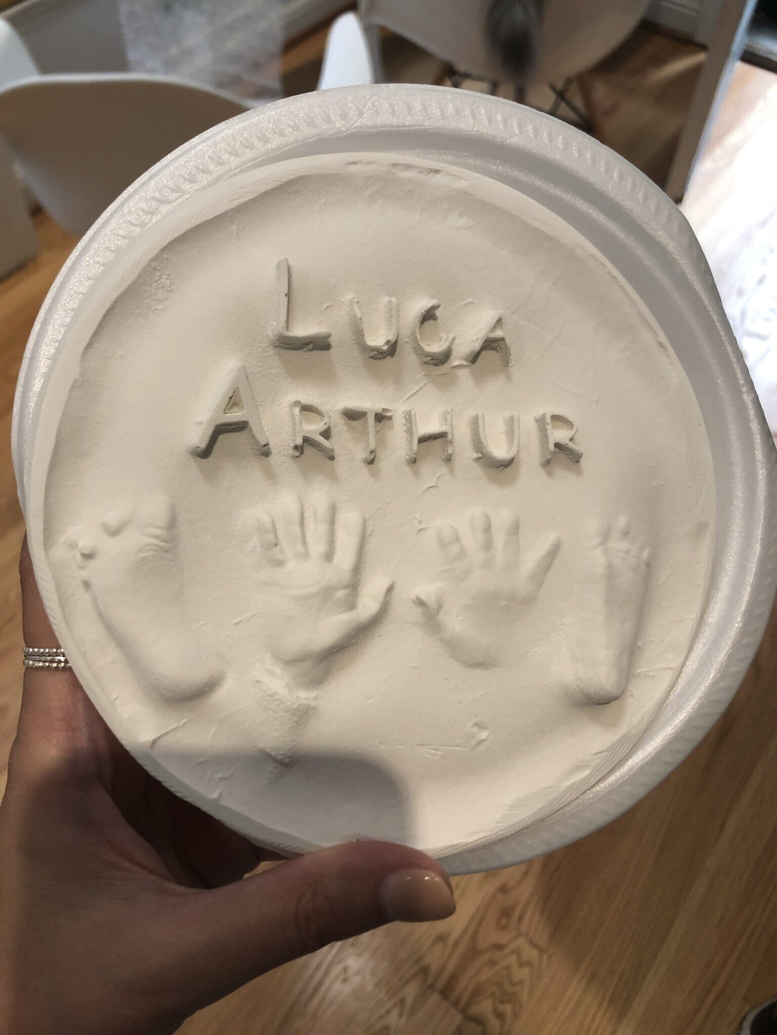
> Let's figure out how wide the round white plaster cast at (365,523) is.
18.2 centimeters
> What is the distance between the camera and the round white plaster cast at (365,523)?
26.5 centimeters
